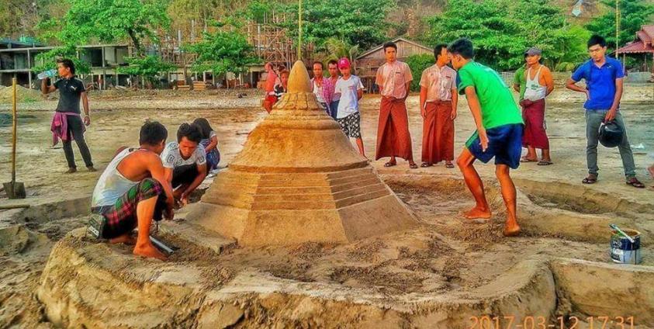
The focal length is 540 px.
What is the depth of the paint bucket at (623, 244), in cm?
319.3
